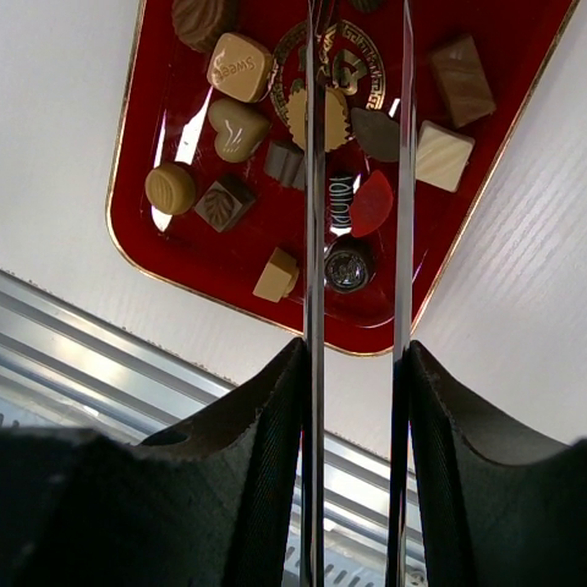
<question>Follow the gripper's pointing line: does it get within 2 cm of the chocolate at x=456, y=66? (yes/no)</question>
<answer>no</answer>
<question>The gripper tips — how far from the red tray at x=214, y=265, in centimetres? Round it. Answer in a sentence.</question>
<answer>The red tray at x=214, y=265 is 14 cm away.</answer>
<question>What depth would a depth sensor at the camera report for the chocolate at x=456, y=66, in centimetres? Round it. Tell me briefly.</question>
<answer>Estimated at 20 cm.</answer>
